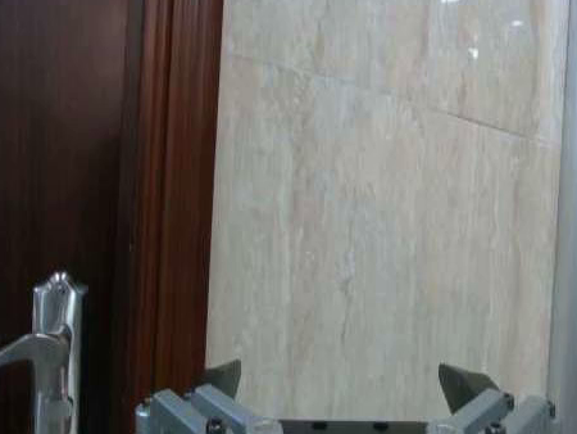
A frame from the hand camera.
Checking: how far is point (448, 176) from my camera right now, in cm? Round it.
47 cm

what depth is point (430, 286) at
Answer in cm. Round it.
46 cm

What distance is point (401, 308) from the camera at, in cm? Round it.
45 cm

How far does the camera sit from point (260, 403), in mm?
390 mm

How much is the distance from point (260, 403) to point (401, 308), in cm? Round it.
17 cm

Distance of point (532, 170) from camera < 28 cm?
no

